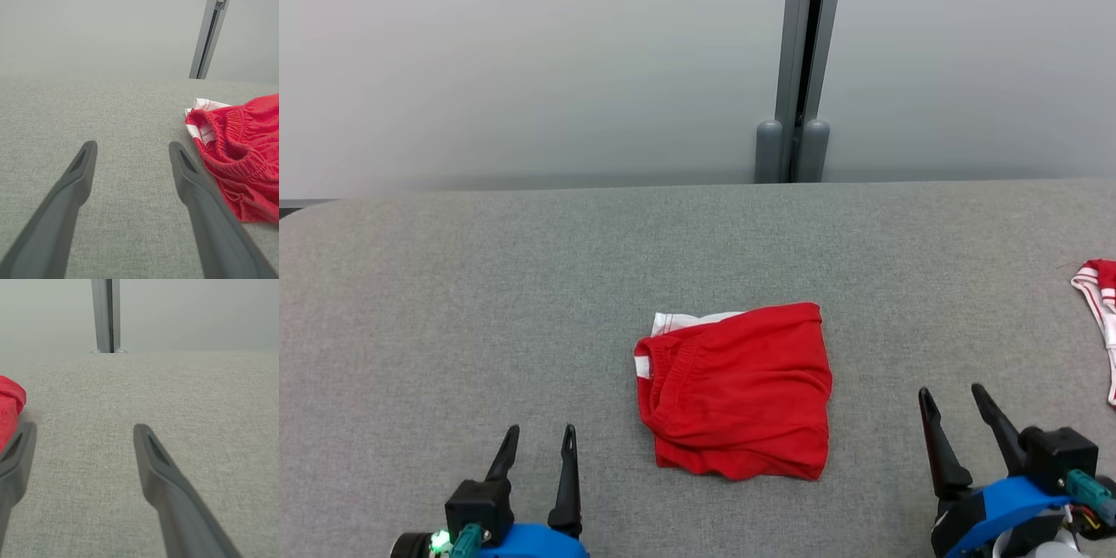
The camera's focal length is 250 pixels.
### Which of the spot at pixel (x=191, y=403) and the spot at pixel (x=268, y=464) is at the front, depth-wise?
The spot at pixel (x=268, y=464).

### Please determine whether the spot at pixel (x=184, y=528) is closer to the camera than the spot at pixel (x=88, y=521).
Yes.

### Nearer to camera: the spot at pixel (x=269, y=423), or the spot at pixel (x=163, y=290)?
The spot at pixel (x=269, y=423).

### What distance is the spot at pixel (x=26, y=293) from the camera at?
571 mm.

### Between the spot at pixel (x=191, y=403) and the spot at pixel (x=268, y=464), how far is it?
87 mm.

